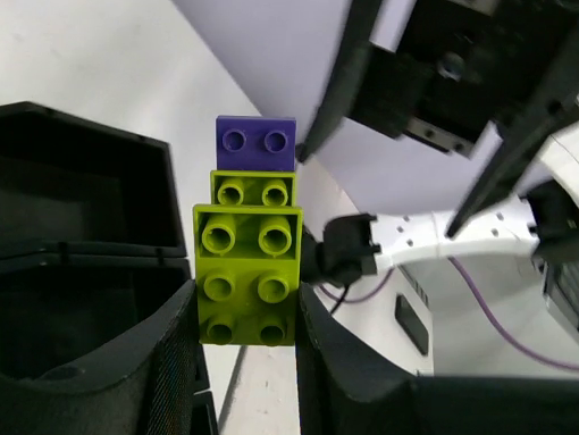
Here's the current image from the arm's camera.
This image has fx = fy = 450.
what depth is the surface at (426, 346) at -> The camera is 1.047 metres from the surface at (426, 346).
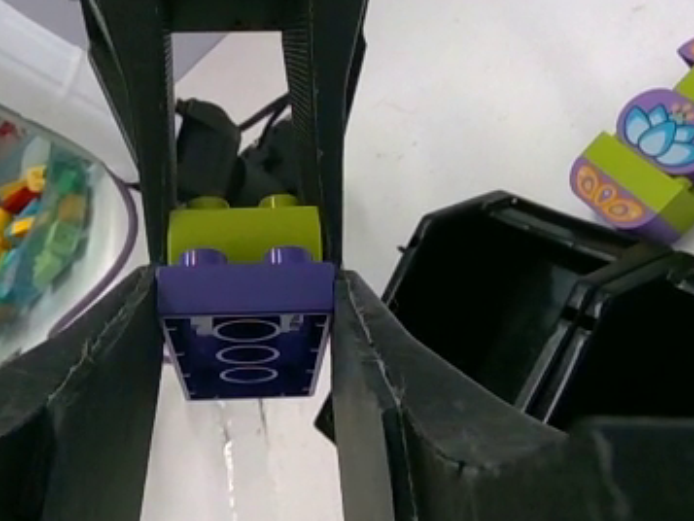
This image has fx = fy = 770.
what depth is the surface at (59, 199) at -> The camera is 0.919 metres from the surface at (59, 199).
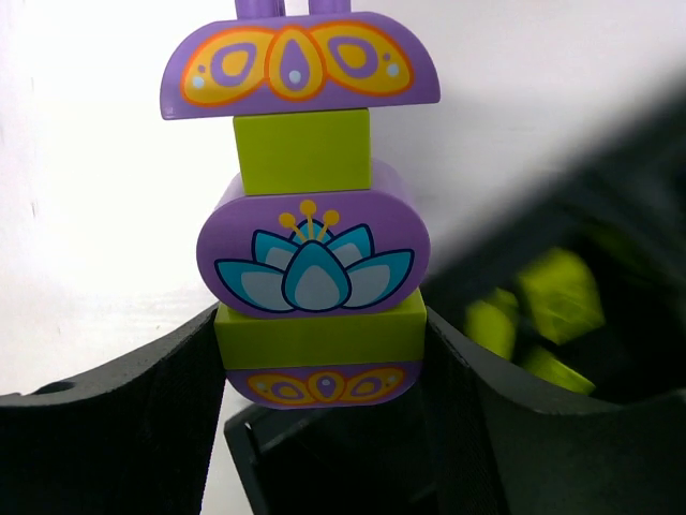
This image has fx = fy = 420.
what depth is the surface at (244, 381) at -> The camera is 0.136 metres from the surface at (244, 381).
